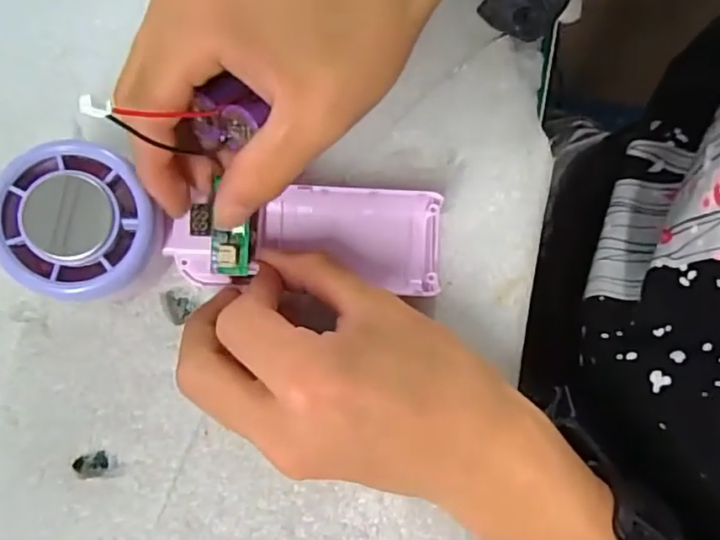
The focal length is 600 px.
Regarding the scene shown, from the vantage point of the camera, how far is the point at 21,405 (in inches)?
9.90

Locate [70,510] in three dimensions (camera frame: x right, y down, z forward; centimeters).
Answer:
(-11.8, 9.8, 24.2)

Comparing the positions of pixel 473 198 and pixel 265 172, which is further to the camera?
pixel 473 198

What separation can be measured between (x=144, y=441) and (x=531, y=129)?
0.214 metres

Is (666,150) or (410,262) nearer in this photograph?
(410,262)

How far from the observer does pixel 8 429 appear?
0.818 feet

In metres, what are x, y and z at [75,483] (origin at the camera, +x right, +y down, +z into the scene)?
(-0.117, 0.087, 0.245)

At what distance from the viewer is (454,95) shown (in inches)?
10.84

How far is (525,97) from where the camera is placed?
273 millimetres

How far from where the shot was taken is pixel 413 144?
0.272 meters

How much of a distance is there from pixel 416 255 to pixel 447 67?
91 millimetres

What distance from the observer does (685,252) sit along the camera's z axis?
245 mm

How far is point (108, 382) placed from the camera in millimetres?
254

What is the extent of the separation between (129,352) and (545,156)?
19.9 centimetres

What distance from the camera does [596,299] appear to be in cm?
30.8

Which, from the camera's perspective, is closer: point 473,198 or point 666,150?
point 473,198

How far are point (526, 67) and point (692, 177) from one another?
8.7cm

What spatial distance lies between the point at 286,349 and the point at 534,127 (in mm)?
157

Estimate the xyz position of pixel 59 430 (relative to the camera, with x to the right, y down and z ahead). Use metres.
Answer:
(-0.125, 0.067, 0.249)

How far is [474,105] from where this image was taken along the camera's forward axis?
273 mm

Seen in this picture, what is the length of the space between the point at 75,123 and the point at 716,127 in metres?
0.274

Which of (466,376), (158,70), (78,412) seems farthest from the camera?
(78,412)

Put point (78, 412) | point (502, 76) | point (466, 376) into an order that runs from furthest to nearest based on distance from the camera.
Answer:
1. point (502, 76)
2. point (78, 412)
3. point (466, 376)
